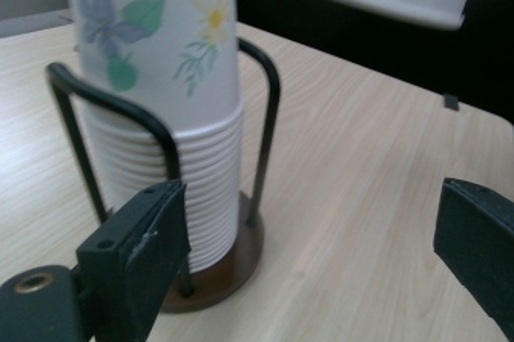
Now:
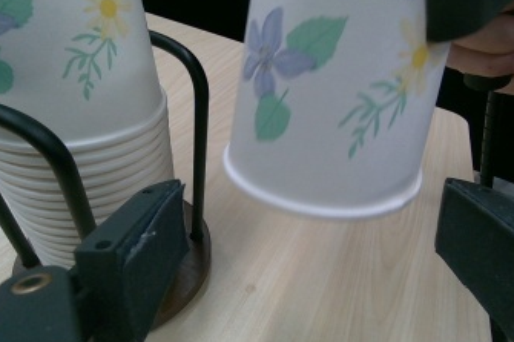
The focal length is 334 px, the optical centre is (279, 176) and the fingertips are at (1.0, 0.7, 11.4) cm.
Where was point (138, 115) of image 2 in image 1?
[224, 112]
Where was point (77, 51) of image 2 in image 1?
[188, 56]
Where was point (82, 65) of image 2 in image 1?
[189, 68]
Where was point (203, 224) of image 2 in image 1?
[258, 213]
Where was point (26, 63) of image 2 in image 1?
[149, 66]
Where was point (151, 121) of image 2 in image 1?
[232, 119]
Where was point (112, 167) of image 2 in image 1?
[201, 157]
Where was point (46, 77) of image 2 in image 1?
[162, 78]
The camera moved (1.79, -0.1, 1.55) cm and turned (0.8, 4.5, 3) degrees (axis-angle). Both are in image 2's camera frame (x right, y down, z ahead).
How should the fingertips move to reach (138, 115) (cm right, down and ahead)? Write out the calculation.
Same point in image 1: (224, 112)
Lens distortion: small
With the camera's turn undone = (224, 112) rotated by (-0.8, -4.5, -3) degrees = (194, 119)
Shift in x = 194 - 138 = 56 px
Pixels from centre = 194 - 279 = -85 px
Depth = (focal length * move right - pixels from centre * move ahead) / shift = (334 * 1.79 - (-85) * 1.55) / 56 = (597.86 - (-131.75)) / 56 = 729.61 / 56 = 13.0 cm
Right of the camera = (x - centre x) * depth / focal length = (138 - 279) * 13.0 / 334 = -5.5 cm
Down from the camera = (y - centre y) * depth / focal length = (115 - 176) * 13.0 / 334 = -2.4 cm
From the fingertips = (right, down, depth) - fingertips = (-5.5, -2.4, 13.0) - (1.0, 0.7, 11.4) = (-6.5, -3.1, 1.6) cm
Between the fingers? no
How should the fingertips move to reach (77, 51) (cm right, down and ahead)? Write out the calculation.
Same point in image 1: (188, 56)
Lens distortion: small
With the camera's turn undone = (188, 56) rotated by (-0.8, -4.5, -3) degrees = (153, 64)
Shift in x = 153 - 77 = 76 px
Pixels from centre = 153 - 279 = -126 px
Depth = (focal length * move right - pixels from centre * move ahead) / shift = (334 * 1.79 - (-126) * 1.55) / 76 = (597.86 - (-195.3)) / 76 = 793.16 / 76 = 10.4 cm
Right of the camera = (x - centre x) * depth / focal length = (77 - 279) * 10.4 / 334 = -6.3 cm
Down from the camera = (y - centre y) * depth / focal length = (51 - 176) * 10.4 / 334 = -3.9 cm
From the fingertips = (right, down, depth) - fingertips = (-6.3, -3.9, 10.4) - (1.0, 0.7, 11.4) = (-7.3, -4.6, -1.0) cm
Between the fingers? no
